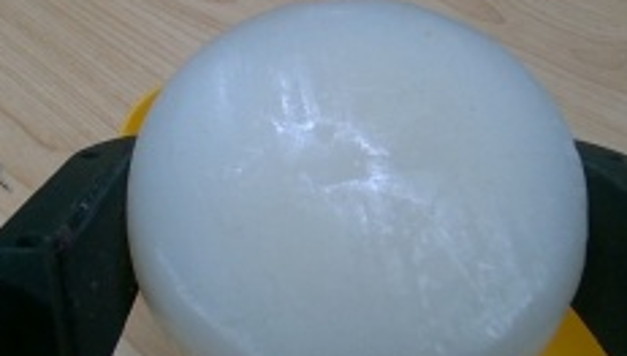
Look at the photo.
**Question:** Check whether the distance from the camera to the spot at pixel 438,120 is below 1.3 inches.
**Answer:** no

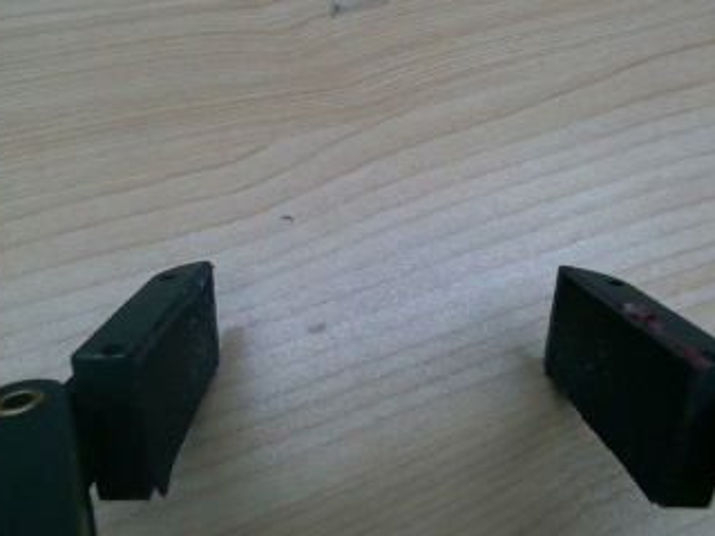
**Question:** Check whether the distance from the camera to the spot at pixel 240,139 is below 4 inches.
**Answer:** no

